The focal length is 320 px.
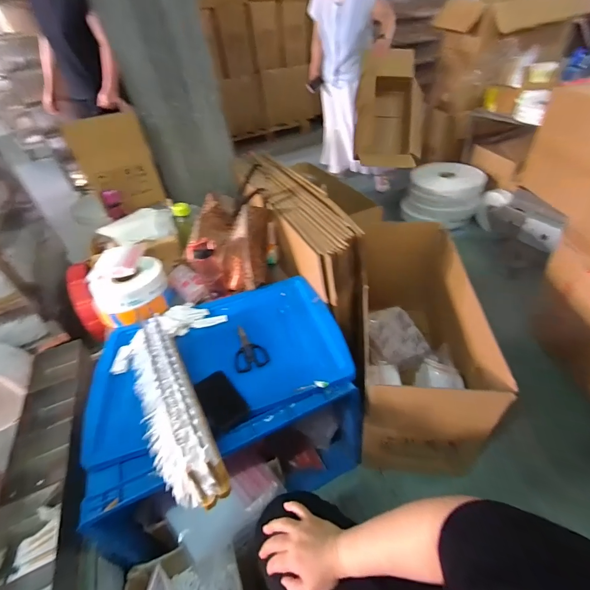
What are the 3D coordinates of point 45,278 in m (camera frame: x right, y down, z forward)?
(-1.357, -0.094, 1.800)

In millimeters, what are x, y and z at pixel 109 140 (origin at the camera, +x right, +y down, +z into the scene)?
(-788, -661, 1389)

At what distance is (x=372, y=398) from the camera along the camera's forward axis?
30.24 inches

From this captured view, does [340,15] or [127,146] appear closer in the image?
[127,146]

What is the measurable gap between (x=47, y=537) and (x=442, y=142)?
290.0 centimetres

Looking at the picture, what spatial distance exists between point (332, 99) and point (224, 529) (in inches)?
104.20

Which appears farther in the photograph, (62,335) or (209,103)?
(209,103)

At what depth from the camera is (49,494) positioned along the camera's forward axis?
2.526 ft

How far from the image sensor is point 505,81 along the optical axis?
1.850m

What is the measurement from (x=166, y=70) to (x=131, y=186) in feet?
1.834

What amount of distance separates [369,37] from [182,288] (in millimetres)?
2166

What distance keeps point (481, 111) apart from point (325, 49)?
116.0 centimetres

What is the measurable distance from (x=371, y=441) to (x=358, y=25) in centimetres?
246.8

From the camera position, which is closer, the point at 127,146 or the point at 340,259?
the point at 340,259

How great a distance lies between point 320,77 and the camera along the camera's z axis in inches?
93.47

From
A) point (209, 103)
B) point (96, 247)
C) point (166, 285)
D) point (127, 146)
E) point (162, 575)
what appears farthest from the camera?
point (209, 103)

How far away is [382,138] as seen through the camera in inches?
69.69

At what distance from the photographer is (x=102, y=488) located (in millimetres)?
677

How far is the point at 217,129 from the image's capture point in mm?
1681

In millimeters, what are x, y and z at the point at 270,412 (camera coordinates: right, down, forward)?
(-55, 270, 748)

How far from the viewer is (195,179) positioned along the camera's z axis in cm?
173.3

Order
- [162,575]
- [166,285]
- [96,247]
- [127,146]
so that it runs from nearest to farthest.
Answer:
[162,575]
[166,285]
[96,247]
[127,146]

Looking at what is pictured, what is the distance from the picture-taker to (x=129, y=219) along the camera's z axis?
1.202 m
